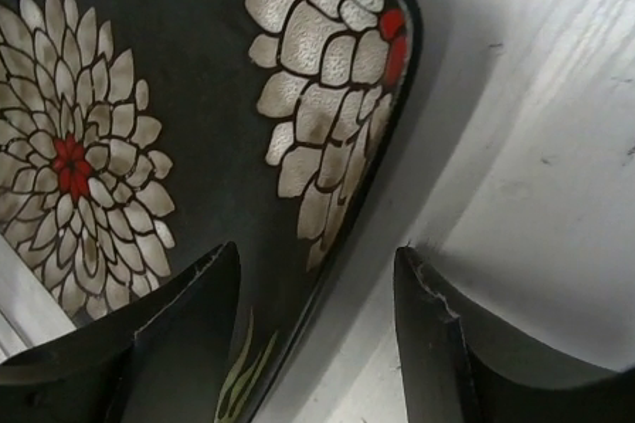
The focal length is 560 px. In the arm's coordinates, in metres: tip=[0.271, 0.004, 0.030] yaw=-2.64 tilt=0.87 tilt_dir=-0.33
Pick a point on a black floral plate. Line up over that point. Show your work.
Black floral plate: at (192, 56)
Where the gripper would land: (326, 255)
Offset right in the picture ≈ -0.056 m
Offset up in the picture ≈ 0.051 m
Picture right, in the arm's axes = (cos(yaw), sin(yaw)) = (cos(-2.64), sin(-2.64)) = (-0.877, -0.481)
Picture up, in the arm's axes = (-sin(yaw), cos(yaw)) = (0.481, -0.877)
Move = offset right * picture right + offset up * picture up = -0.056 * (-0.877, -0.481) + 0.051 * (0.481, -0.877) = (0.074, -0.018) m
Goal = tip + move = (0.271, 0.004) + (0.074, -0.018) = (0.345, -0.014) m
Length of the move = sqrt(0.074^2 + (-0.018)^2) = 0.076 m
Lined up to begin with (within 0.02 m)? 0.076 >= 0.02, so no
